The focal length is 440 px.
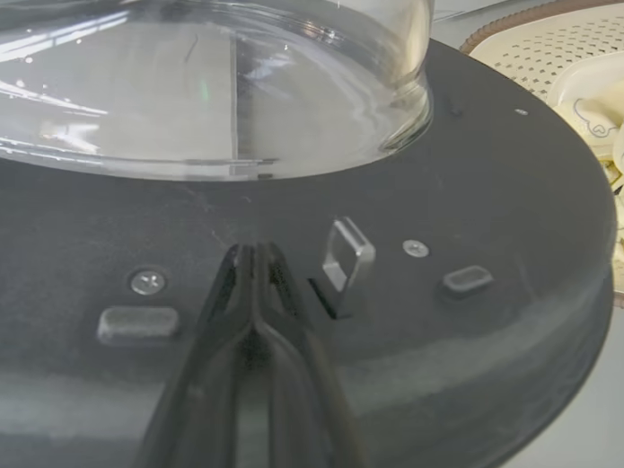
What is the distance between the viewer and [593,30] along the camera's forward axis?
16.70 inches

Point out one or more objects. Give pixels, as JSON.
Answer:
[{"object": "metal latch hook", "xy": [346, 252]}]

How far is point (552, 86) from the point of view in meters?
0.516

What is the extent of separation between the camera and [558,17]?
1.371ft

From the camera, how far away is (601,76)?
1.583 ft
